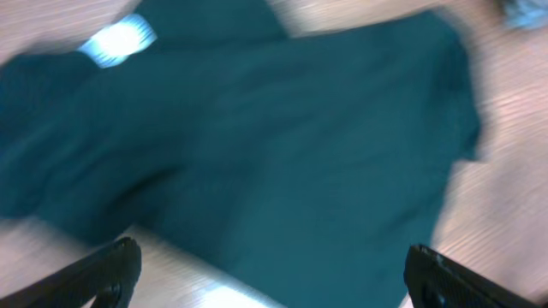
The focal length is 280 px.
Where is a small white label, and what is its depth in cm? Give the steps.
Position in the image: (124, 38)
Opposite edges: (91, 57), (148, 24)
Size in pixels = sqrt((148 - 91)**2 + (57 - 24)**2) = 66 px
Physical size ~ 6.5 cm
Depth = focal length * physical size / size in pixels = 280 * 6.5 / 66 = 27.6 cm
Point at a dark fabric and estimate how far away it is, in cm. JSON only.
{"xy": [269, 145], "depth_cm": 32.8}
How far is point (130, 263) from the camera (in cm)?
9.0
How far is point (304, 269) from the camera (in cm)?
35.8
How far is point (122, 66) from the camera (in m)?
0.281
